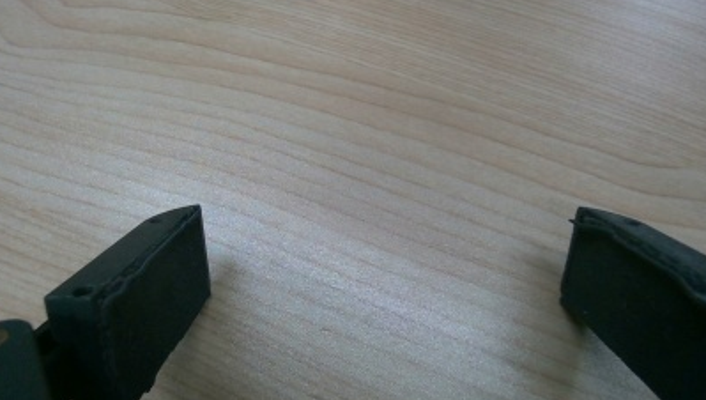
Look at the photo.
Operator: Judging by depth only, is the spot at pixel (227, 347) nearer to the viewer than the spot at pixel (184, 165)?
Robot: yep
Operator: Judging by depth only, is the table at (374, 161) nearer to the viewer than the spot at pixel (487, 346)?
Robot: nope
Operator: Judging by depth only, is the spot at pixel (701, 266) nearer to the viewer than the spot at pixel (666, 80)?
Robot: yep
Operator: Judging by depth only, is the spot at pixel (666, 337) nearer to the viewer than the spot at pixel (416, 105)?
Robot: yep
